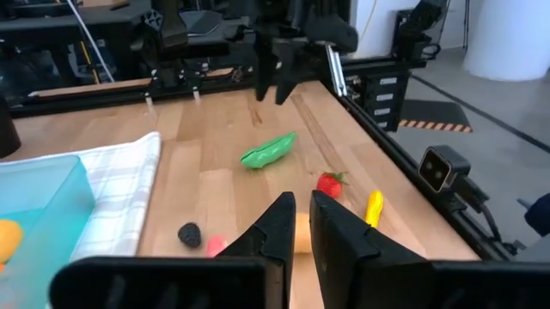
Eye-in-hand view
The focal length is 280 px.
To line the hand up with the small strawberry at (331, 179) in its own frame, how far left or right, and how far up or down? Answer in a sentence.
Go 0.054 m to the right and 0.086 m down.
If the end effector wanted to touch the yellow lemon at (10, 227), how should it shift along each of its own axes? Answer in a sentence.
Measured from the fingertips in the gripper's frame, the yellow lemon at (10, 227) lies 0.285 m to the left, 0.110 m down and 0.144 m forward.
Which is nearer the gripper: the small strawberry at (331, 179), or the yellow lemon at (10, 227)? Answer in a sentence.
It's the small strawberry that's closer.
